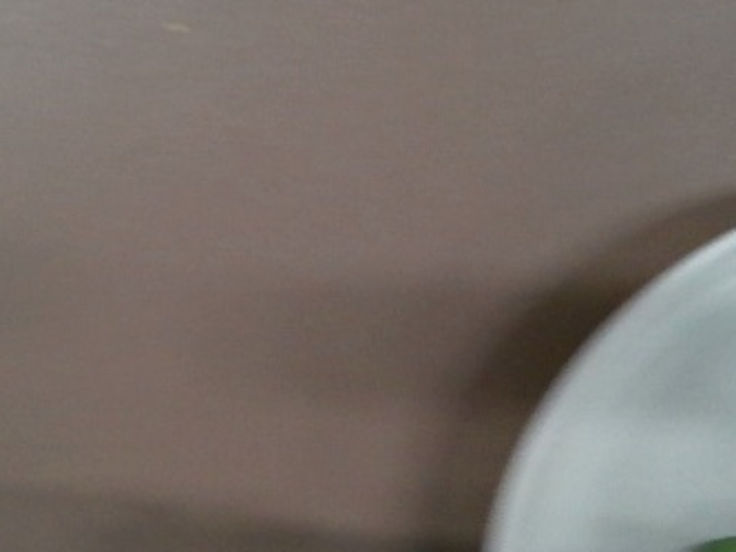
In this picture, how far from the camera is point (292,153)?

8.3 inches

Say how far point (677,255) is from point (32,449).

6.8 inches

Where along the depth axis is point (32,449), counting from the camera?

8.6 inches

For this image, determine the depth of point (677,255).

8.5 inches

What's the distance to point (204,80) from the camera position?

8.1 inches

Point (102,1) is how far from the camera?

8.0 inches

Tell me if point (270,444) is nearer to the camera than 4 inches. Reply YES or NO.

NO

